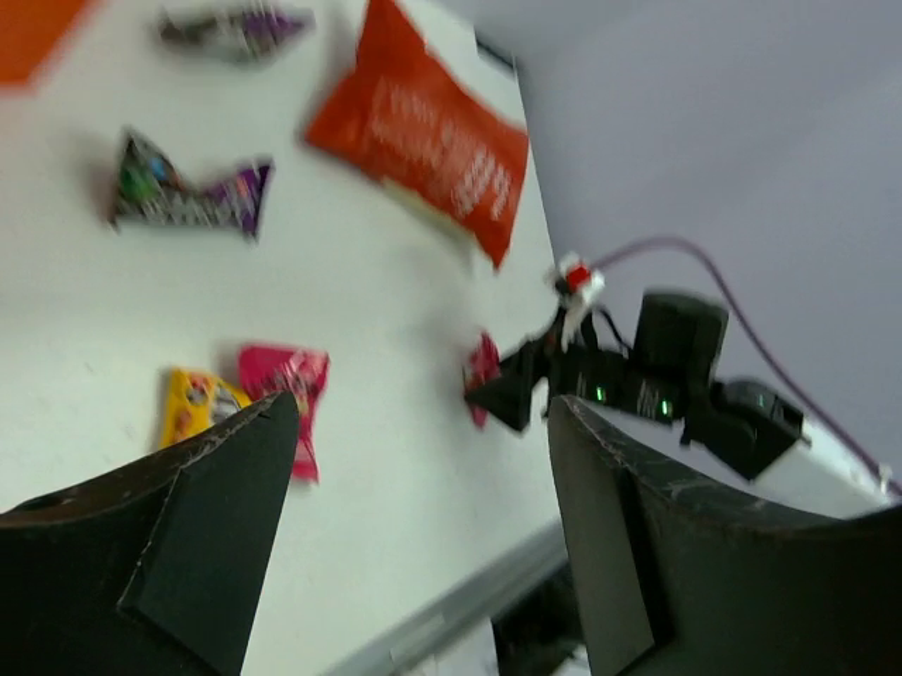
**Am I, at my fingertips, closer than 10 centimetres to the pink packet at column 271, row 369? (Y/N)**
N

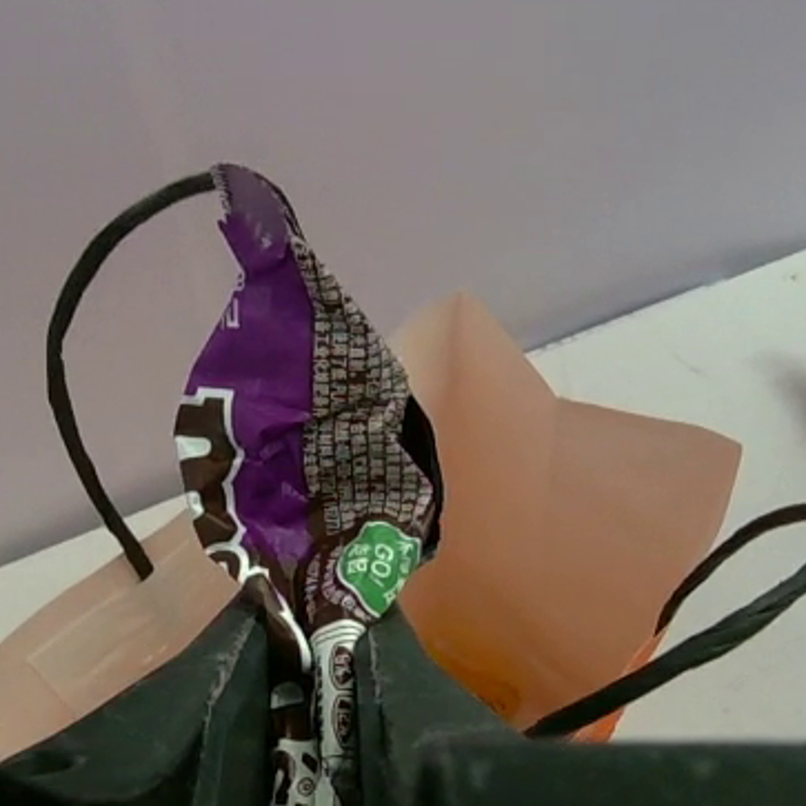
**Am I, at my fingertips, closer than 1 centimetre to the purple packet? (Y/N)**
N

